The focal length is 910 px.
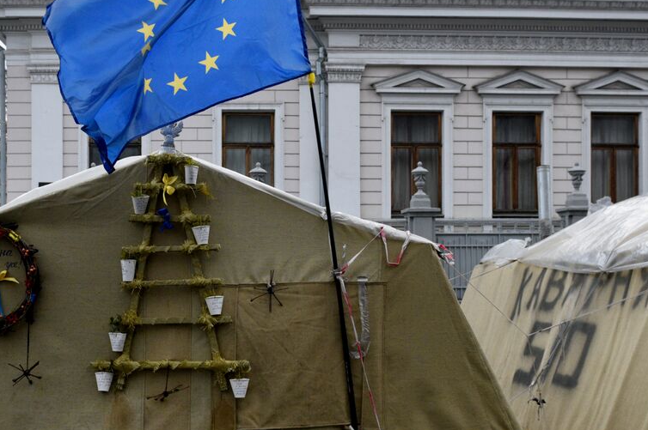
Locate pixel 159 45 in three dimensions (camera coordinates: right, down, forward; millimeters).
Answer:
(-981, -1007, 5399)

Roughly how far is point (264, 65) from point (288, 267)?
52.7 inches

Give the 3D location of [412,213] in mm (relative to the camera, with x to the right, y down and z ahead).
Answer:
(1421, -20, 14868)

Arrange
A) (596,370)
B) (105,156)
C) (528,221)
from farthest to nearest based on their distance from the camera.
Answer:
1. (528,221)
2. (596,370)
3. (105,156)

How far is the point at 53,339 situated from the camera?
5592mm

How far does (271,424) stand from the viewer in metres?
5.68

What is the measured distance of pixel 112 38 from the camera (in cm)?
543

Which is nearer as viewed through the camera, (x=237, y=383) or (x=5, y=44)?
(x=237, y=383)

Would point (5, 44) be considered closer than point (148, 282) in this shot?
No

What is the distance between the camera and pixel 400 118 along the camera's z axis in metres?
19.5

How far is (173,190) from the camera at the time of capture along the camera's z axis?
571 cm

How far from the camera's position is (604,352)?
7.53 metres

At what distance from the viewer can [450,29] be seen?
19.1 m

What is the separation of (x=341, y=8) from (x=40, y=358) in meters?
14.1

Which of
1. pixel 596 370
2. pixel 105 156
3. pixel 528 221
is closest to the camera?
pixel 105 156

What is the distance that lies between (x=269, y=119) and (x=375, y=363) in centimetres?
1373

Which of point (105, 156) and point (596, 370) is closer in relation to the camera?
point (105, 156)

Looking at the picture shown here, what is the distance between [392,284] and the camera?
5.94 m

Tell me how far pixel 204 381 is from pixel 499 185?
14697 mm

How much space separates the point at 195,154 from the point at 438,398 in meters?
13.6

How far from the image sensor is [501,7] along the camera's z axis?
18948mm

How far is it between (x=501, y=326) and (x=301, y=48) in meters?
5.60

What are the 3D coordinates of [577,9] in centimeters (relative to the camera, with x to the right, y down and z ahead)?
(508, -413, 1916)
